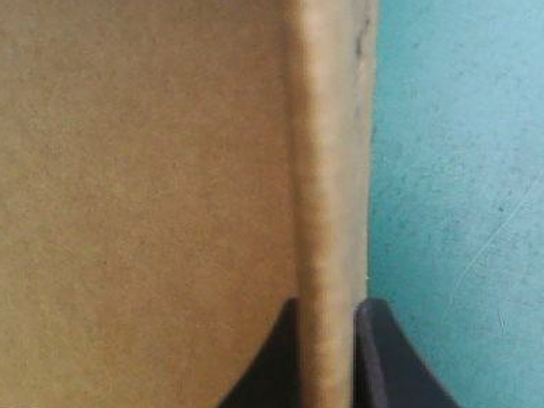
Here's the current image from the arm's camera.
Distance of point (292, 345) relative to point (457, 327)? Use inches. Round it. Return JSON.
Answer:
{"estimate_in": 11}
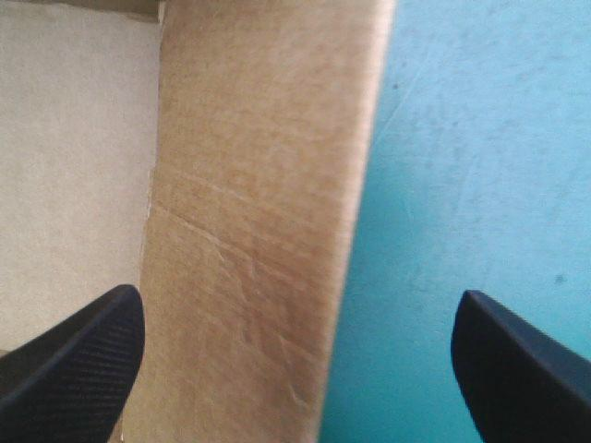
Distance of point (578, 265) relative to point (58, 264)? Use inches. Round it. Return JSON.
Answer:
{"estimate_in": 10}
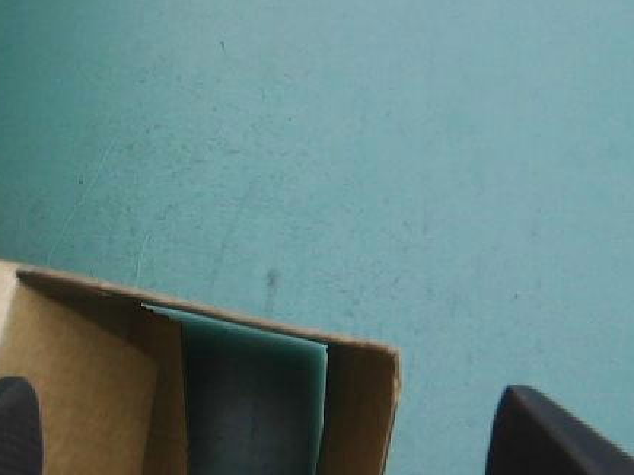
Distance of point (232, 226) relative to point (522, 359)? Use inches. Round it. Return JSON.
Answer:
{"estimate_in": 7}
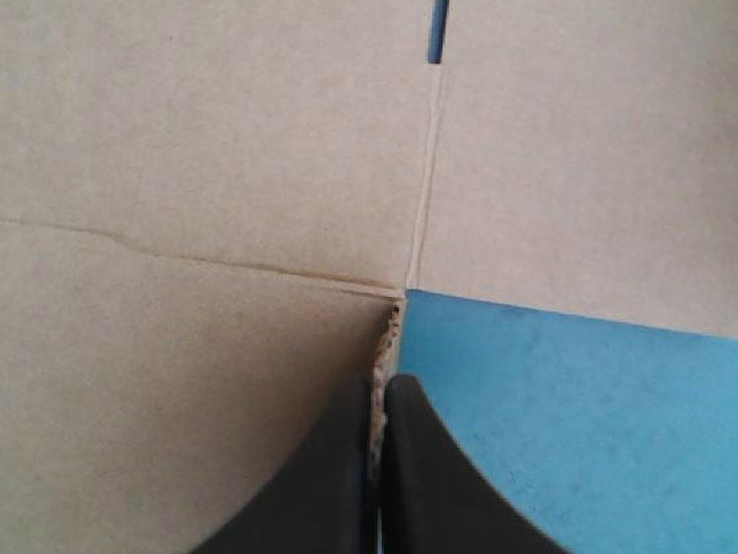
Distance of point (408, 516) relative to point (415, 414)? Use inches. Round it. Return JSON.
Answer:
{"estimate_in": 1}
